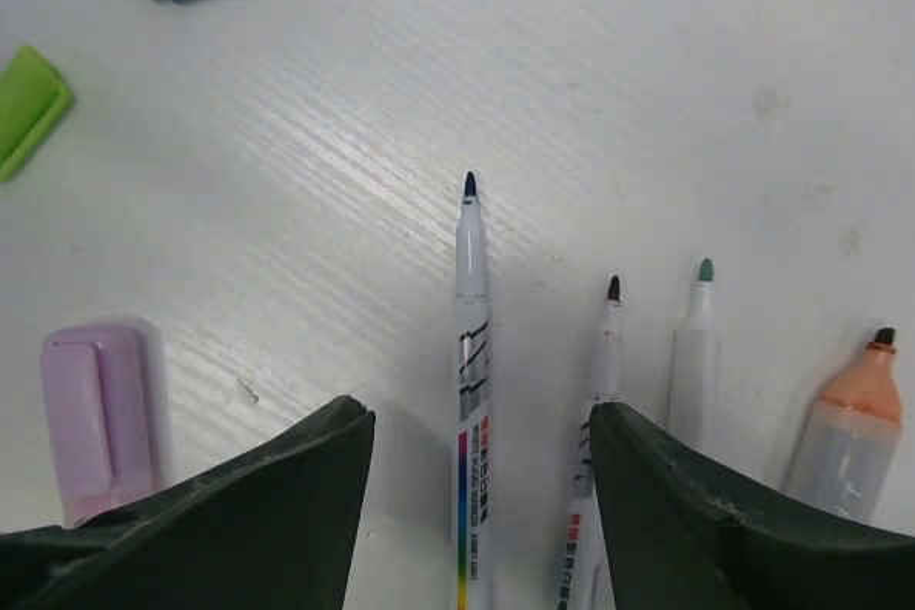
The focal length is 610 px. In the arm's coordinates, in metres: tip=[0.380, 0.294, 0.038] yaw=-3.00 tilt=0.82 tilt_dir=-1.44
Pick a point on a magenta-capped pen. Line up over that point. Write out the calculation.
Magenta-capped pen: pixel (90, 364)
Where the gripper would land: (478, 401)
Offset right in the image ≈ -0.103 m
Offset up in the image ≈ 0.011 m
Image right, in the arm's axes = (cos(yaw), sin(yaw)) = (cos(-3.00), sin(-3.00)) = (-0.990, -0.141)
Image up, in the arm's axes = (-sin(yaw), cos(yaw)) = (0.141, -0.990)
Move = offset right × image right + offset up × image up = -0.103 × (-0.990, -0.141) + 0.011 × (0.141, -0.990) = (0.104, 0.004) m
New position = tip + move = (0.380, 0.294) + (0.104, 0.004) = (0.484, 0.298) m
Distance to move = √(0.104² + 0.004²) = 0.104 m
Already lined up (within 0.02 m)? 0.104 ≥ 0.02, so no
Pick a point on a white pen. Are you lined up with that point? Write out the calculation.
White pen: pixel (470, 449)
Where the gripper would land: (478, 401)
Offset right in the image ≈ -0.003 m
Offset up in the image ≈ -0.014 m
Image right, in the arm's axes = (cos(yaw), sin(yaw)) = (cos(-3.00), sin(-3.00)) = (-0.990, -0.141)
Image up, in the arm's axes = (-sin(yaw), cos(yaw)) = (0.141, -0.990)
Move = offset right × image right + offset up × image up = -0.003 × (-0.990, -0.141) + (-0.014) × (0.141, -0.990) = (0.001, 0.014) m
New position = tip + move = (0.380, 0.294) + (0.001, 0.014) = (0.381, 0.308) m
Distance to move = √(0.001² + 0.014²) = 0.014 m
Lined up (within 0.02 m)? 0.014 < 0.02, so yes
